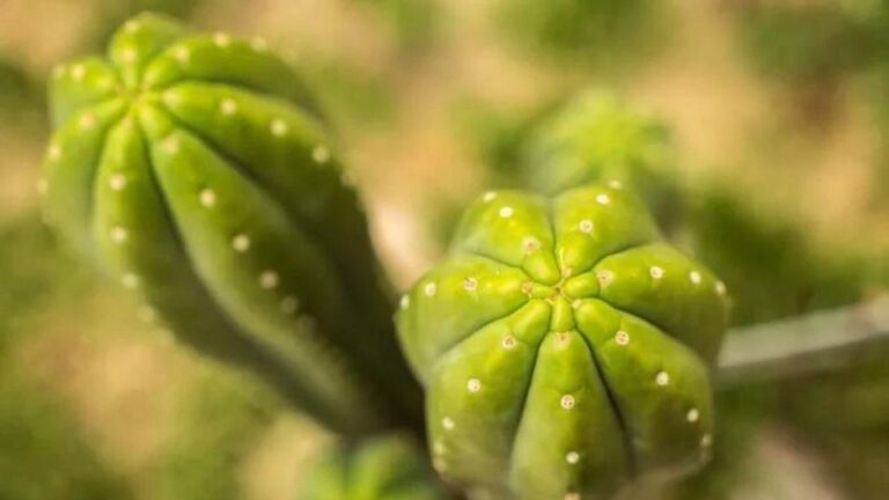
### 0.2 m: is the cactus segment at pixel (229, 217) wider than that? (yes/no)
no

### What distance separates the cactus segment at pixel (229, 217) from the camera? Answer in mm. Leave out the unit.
531

